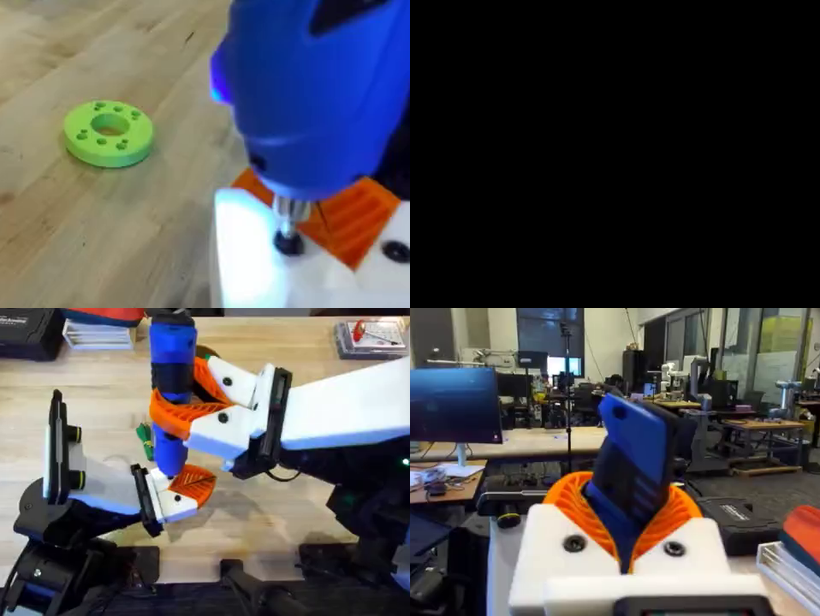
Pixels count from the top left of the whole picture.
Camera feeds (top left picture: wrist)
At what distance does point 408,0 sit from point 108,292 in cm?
27.7

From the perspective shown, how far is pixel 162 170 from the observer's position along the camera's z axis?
1.353 ft

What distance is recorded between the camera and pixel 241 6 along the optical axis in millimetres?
94

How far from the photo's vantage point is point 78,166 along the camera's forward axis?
0.389 meters

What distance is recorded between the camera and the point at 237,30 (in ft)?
0.318

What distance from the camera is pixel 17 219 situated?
13.03 inches

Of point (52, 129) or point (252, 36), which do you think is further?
point (52, 129)

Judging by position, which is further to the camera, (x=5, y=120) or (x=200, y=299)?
(x=5, y=120)

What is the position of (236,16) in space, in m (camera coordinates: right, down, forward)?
(0.007, -0.032, 0.096)

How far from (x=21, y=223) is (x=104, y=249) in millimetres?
69

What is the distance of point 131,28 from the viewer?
64.3 cm

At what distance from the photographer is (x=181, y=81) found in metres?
0.553

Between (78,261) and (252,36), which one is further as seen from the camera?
(78,261)

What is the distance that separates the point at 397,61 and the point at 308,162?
0.030 meters

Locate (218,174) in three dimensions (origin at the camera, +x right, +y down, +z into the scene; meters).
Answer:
(0.013, 0.021, 0.425)

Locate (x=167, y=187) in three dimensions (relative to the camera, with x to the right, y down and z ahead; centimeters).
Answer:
(-3.5, 3.1, 39.6)

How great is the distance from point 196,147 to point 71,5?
369 mm

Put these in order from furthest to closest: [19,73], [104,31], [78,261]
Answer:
[104,31] → [19,73] → [78,261]

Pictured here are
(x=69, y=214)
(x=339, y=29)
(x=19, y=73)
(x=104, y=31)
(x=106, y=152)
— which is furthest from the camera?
(x=104, y=31)

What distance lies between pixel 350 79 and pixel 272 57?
0.68 inches

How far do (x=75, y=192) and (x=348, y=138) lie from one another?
307 mm

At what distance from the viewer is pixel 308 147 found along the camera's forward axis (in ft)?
0.331

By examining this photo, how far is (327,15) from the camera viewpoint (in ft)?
0.276
